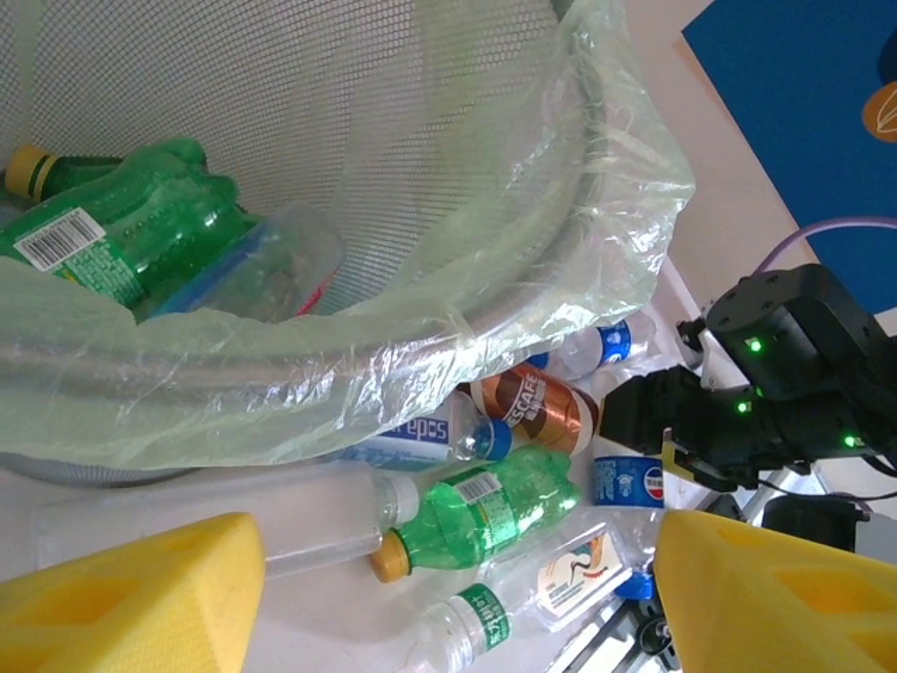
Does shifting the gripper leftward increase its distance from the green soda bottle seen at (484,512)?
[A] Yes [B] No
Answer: [A] Yes
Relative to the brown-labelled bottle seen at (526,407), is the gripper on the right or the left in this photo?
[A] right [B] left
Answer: [B] left
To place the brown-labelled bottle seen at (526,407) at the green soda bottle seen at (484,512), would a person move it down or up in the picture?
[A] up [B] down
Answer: [B] down
